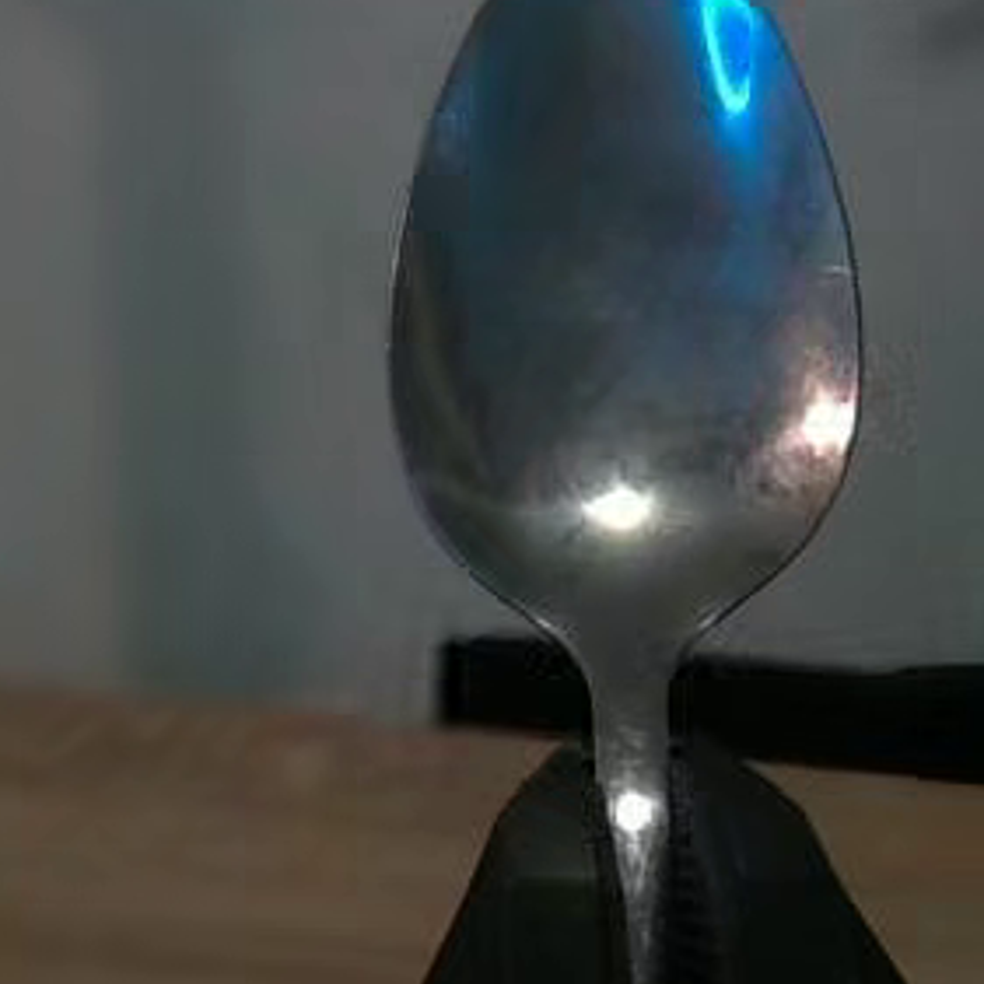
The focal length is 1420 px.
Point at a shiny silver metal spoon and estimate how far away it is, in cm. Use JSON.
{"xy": [628, 376], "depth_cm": 11.5}
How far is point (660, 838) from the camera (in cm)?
9.6
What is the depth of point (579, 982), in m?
0.075
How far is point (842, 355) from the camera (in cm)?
11.7
